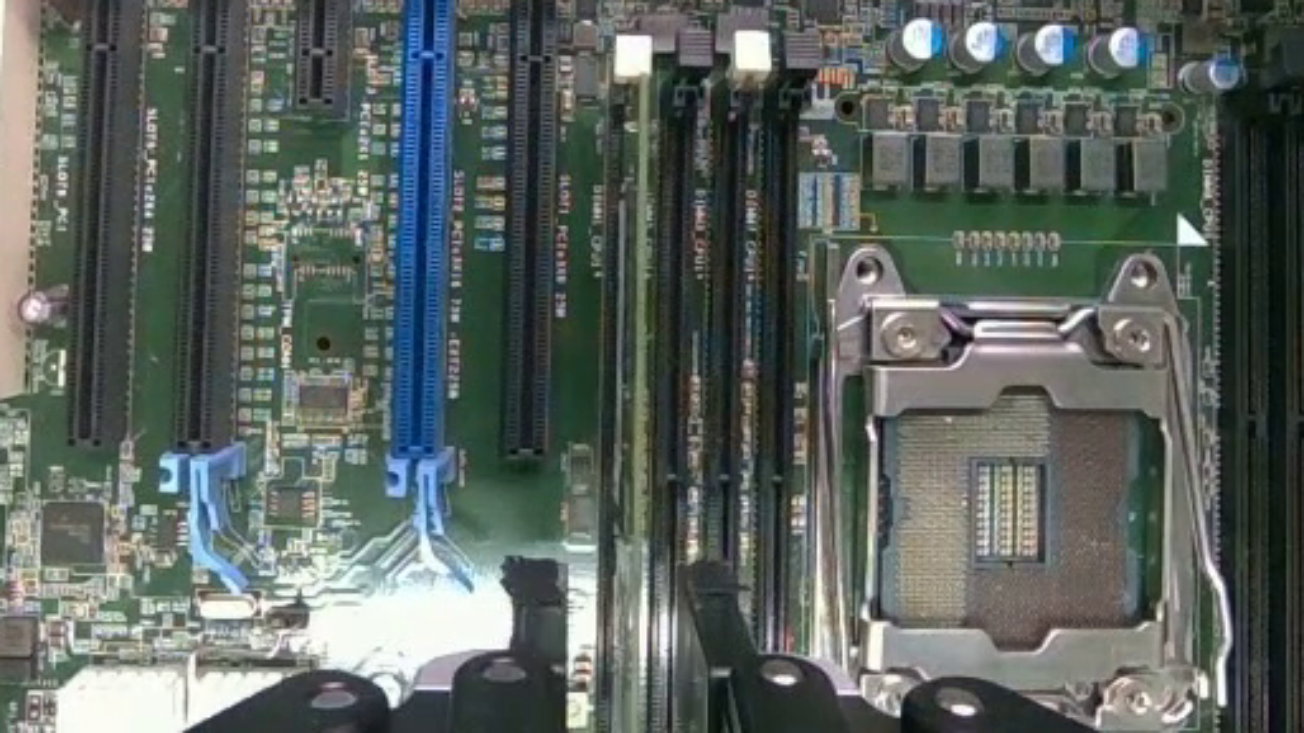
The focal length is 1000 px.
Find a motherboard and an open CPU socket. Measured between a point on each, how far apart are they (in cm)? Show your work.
Motherboard: pixel (323, 363), depth ≈ 19.6 cm
Open CPU socket: pixel (1008, 490), depth ≈ 19.6 cm
Offset across the image ≈ 13.7 cm
Depth offset = 19.6 − 19.6 = 0.0 cm
Total distance = √(offset across the image² + depth offset²) = √(13.7² + 0.0²) = 13.7 cm
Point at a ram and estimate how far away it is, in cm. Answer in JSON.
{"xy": [638, 414], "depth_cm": 19.5}
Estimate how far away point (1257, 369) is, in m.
0.199
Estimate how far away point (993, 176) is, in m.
0.195
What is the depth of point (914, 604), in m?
0.194
